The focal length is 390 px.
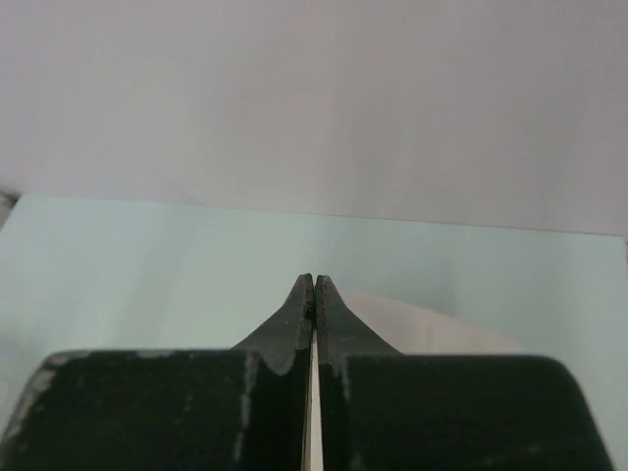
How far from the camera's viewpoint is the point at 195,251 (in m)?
0.633

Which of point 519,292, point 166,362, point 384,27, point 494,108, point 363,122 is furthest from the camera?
point 519,292

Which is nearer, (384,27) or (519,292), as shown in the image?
(384,27)

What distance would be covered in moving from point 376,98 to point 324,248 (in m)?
0.263

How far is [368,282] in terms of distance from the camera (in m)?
0.545

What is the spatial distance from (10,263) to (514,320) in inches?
34.54

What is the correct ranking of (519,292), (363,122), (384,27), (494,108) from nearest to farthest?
(384,27) → (494,108) → (363,122) → (519,292)

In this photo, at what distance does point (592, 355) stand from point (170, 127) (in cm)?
58.2

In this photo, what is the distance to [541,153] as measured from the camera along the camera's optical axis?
1.291ft

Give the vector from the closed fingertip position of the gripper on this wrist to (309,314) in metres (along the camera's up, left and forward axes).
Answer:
(-0.004, 0.001, -0.047)

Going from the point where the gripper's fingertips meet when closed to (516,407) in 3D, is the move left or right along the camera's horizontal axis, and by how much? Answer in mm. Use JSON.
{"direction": "right", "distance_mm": 17}

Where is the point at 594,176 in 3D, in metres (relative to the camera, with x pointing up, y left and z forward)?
(0.066, -0.296, 0.407)

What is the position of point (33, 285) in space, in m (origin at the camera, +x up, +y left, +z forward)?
(-0.086, 0.519, 0.691)

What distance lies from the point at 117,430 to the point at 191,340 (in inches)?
23.06

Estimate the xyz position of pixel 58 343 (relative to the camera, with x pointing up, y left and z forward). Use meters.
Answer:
(-0.175, 0.429, 0.626)

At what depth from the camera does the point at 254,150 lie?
1.604ft

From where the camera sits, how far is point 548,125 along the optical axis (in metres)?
0.359

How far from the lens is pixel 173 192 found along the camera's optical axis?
64.2 centimetres

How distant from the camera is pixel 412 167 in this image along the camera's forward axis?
45.5 centimetres

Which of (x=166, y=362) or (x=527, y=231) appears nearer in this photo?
(x=166, y=362)

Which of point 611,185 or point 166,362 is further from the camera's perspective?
point 611,185

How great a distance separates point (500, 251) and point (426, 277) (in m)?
0.106

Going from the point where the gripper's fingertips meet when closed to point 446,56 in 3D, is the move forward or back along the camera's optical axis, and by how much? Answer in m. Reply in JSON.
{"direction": "forward", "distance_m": 0.166}

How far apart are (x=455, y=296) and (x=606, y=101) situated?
0.277m

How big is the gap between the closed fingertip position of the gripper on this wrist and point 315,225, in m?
0.452

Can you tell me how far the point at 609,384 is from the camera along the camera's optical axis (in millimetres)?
434

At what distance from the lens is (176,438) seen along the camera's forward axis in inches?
1.16
